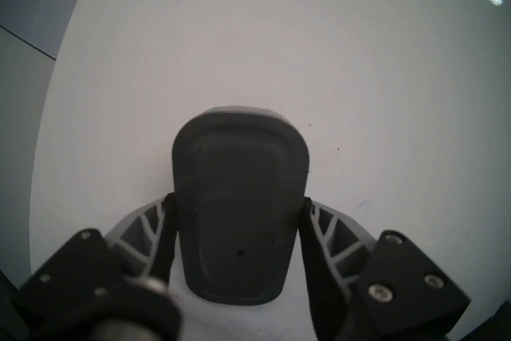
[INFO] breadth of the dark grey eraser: 6cm
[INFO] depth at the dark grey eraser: 10cm
